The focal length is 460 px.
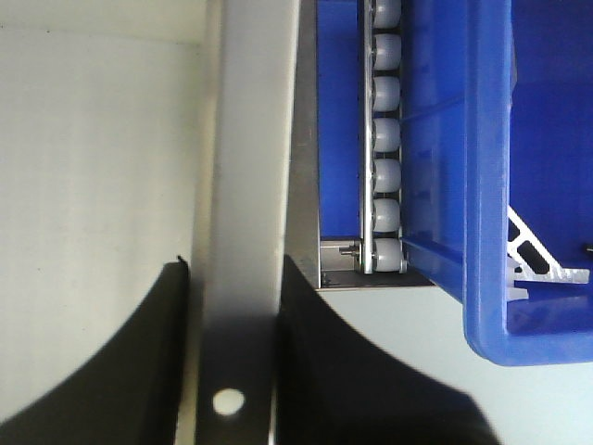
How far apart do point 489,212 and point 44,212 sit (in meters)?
0.26

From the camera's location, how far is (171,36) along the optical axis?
0.926 feet

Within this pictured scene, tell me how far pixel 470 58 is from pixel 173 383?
20.0cm

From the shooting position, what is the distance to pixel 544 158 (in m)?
0.54

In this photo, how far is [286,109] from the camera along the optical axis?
3.47 inches

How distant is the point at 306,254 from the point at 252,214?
0.28 meters

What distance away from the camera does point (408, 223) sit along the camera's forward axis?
1.243ft

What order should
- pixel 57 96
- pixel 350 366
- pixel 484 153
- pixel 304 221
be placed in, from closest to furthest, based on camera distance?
pixel 350 366 < pixel 484 153 < pixel 57 96 < pixel 304 221

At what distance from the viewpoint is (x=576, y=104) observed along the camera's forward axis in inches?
21.14

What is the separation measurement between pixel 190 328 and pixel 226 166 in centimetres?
3.5

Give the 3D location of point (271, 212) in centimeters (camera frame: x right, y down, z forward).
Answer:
(-0.5, 0.1, 9.0)

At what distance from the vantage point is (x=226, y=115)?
0.284 feet

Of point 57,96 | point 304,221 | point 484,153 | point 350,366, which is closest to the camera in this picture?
point 350,366

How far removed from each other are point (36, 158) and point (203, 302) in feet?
0.82

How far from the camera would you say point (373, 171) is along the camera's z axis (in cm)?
39.3

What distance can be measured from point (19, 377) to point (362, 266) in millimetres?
261

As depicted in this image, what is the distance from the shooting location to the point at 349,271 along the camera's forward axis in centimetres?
39.6

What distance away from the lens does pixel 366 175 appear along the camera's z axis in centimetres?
39.3

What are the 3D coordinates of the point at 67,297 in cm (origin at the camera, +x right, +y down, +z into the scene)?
(-14.3, 5.7, 29.2)

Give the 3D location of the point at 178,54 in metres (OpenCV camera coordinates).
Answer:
(-0.074, -0.098, 0.295)

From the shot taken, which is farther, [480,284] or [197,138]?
[197,138]

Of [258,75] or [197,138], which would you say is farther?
[197,138]

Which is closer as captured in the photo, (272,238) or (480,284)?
(272,238)
